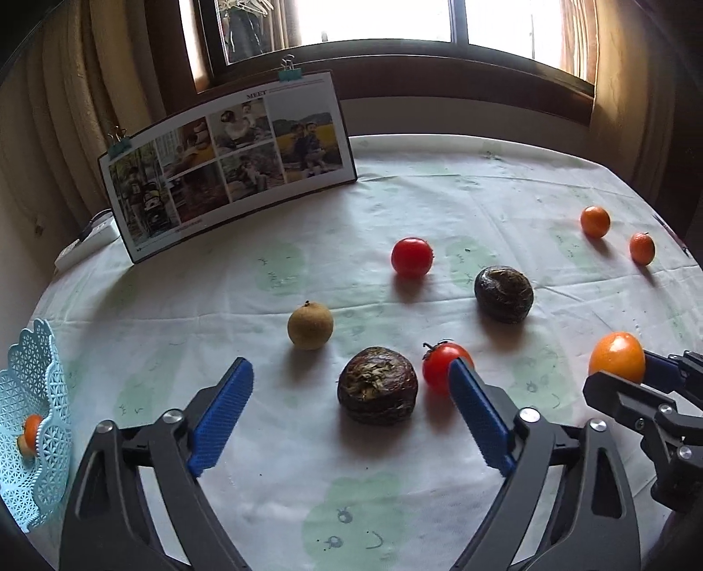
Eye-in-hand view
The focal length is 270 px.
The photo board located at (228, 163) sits 24.8 cm from the camera.
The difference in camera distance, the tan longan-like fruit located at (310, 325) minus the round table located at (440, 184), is -13.4 cm.
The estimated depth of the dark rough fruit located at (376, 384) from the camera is 11.4 cm.
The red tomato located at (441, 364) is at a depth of 12.1 cm.
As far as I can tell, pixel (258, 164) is 26.1 cm from the camera.
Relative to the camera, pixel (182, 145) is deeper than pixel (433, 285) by 3.8 cm.
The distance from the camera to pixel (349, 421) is 12.5 cm.
